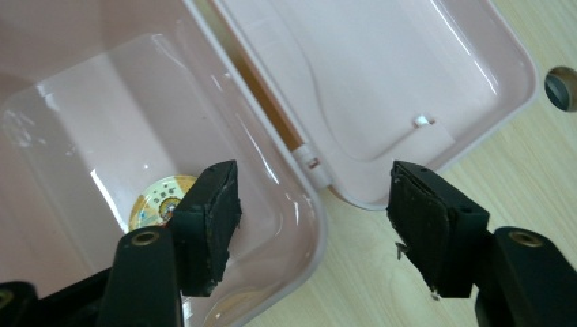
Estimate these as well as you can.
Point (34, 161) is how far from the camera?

I'd say 0.225 meters.

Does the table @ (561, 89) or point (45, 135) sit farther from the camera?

It would be the table @ (561, 89).

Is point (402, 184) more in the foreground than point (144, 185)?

yes

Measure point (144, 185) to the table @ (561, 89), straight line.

roughly 0.419 meters

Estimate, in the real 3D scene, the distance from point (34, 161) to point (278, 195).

Roughly 0.189 meters in a straight line.

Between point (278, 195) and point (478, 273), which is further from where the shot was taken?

The more distant is point (278, 195).

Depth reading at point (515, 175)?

Its depth is about 0.277 meters.

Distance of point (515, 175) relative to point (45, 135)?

Somewhere around 0.408 meters.

